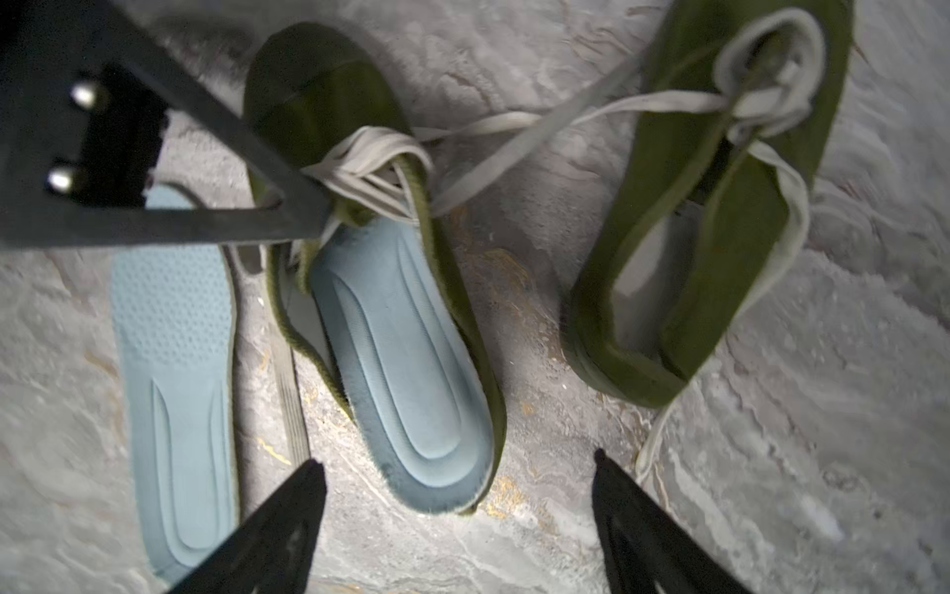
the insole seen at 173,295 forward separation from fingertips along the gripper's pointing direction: 5.3 in.
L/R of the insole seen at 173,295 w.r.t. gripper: Left.
